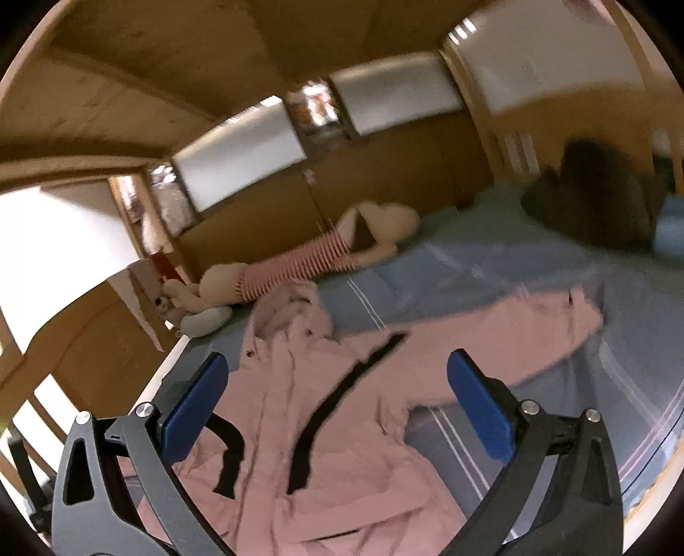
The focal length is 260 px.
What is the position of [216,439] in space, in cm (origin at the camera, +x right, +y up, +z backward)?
(-25.8, -34.0, -43.4)

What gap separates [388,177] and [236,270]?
89.4cm

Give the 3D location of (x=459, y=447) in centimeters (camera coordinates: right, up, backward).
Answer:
(16.8, -23.5, -28.1)

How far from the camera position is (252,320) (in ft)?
2.31

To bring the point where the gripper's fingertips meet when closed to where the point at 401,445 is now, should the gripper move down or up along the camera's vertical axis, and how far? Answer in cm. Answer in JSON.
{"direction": "down", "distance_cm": 18.2}

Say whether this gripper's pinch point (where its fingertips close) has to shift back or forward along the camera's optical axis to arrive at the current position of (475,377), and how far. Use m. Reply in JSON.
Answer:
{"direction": "back", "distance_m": 0.049}

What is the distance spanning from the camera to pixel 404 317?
0.62m

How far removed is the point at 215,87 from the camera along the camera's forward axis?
76.7 centimetres

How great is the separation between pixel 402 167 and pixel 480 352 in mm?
1149

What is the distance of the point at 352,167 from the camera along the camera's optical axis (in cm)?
127.3

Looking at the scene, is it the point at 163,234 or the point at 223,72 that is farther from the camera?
the point at 163,234

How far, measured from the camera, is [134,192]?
3.700 feet

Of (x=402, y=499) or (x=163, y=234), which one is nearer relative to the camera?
(x=402, y=499)

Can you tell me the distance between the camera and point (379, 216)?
1.04 m

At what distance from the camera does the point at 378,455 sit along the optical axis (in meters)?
0.28

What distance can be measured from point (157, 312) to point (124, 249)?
1964 millimetres

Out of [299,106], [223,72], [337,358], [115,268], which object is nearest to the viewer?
[337,358]

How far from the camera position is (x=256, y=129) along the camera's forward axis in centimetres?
122.8

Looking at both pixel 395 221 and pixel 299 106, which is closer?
pixel 395 221

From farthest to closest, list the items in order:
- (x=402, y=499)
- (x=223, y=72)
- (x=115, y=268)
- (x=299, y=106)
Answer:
1. (x=115, y=268)
2. (x=299, y=106)
3. (x=223, y=72)
4. (x=402, y=499)

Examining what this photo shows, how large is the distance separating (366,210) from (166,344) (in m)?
1.06

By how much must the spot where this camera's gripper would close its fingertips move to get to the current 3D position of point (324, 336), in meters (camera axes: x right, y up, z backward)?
(-0.035, -0.107, -0.504)

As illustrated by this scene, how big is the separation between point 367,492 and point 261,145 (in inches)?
58.55

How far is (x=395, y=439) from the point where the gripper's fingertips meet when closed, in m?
0.27

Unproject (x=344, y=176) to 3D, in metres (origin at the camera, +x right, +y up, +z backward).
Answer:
(0.031, 0.520, -1.286)

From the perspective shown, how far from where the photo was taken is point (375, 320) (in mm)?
669

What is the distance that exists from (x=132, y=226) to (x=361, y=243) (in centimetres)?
145.1
